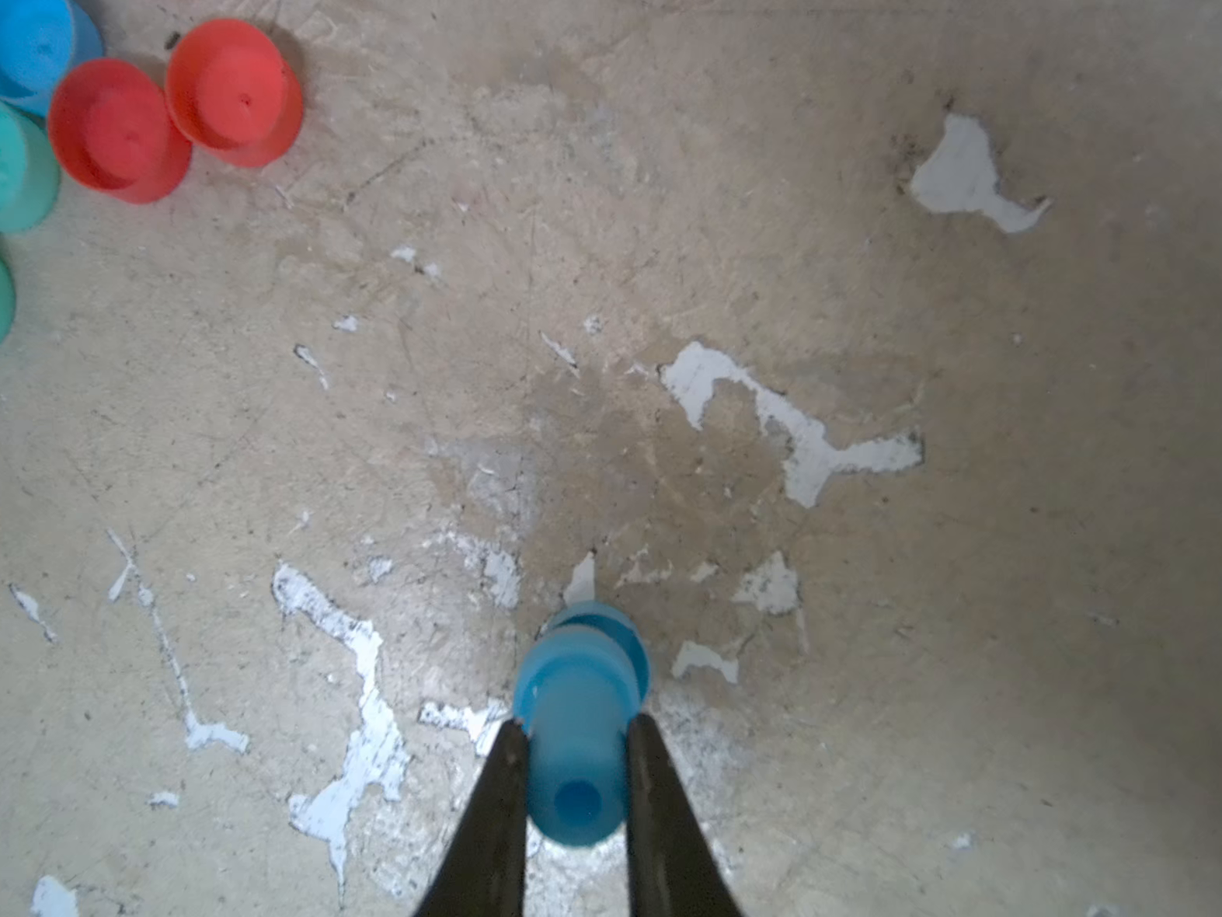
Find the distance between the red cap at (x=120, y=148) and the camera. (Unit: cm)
The z-distance from the camera to the red cap at (x=120, y=148) is 11.9 cm.
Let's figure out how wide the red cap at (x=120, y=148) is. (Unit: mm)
The width across the red cap at (x=120, y=148) works out to 26 mm.
